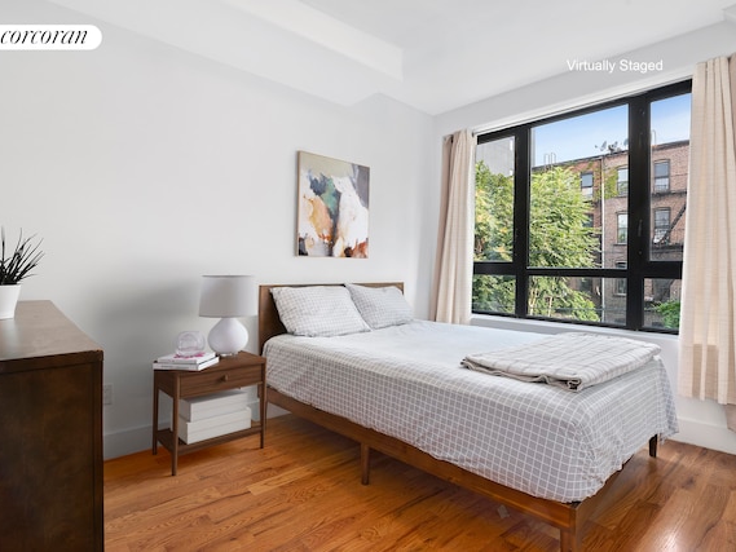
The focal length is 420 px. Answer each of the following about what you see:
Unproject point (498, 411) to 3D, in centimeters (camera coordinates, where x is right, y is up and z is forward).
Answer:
(50, -52, 159)

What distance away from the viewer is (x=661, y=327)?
2933 millimetres

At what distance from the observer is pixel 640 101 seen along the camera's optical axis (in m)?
3.01

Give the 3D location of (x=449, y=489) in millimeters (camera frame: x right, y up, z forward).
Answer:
(401, -1049, 2046)

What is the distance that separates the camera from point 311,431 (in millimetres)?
2804

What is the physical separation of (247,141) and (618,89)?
2701mm

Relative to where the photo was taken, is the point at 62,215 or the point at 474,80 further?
the point at 474,80

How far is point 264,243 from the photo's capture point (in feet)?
9.85

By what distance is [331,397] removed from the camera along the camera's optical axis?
7.47ft

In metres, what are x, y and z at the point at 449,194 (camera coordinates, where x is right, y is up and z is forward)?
(0.80, 0.80, 4.07)

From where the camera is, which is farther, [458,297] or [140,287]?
[458,297]

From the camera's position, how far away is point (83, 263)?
7.44ft

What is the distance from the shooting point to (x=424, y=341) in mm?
2707

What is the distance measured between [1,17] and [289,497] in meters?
2.69

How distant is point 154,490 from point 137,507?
147mm

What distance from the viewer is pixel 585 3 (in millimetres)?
2393

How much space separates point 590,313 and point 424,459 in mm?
2164

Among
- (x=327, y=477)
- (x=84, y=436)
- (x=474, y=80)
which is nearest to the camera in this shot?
(x=84, y=436)

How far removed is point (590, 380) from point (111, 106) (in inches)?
108

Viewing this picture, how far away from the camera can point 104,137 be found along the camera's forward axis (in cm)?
232

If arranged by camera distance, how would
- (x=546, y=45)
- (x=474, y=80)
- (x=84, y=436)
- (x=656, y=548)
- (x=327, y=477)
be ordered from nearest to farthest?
(x=84, y=436), (x=656, y=548), (x=327, y=477), (x=546, y=45), (x=474, y=80)

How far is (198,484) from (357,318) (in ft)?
4.76

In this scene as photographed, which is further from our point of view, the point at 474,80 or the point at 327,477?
the point at 474,80
